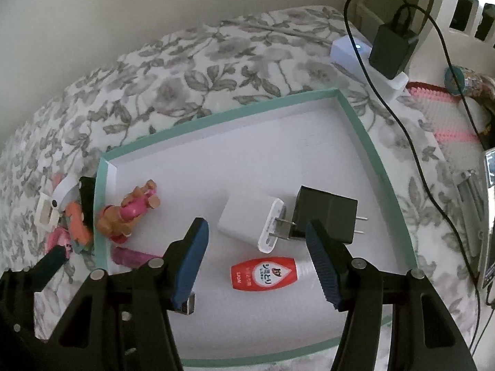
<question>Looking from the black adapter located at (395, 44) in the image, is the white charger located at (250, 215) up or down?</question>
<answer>down</answer>
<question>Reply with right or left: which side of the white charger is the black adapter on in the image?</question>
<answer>right</answer>
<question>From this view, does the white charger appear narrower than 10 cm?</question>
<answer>yes</answer>
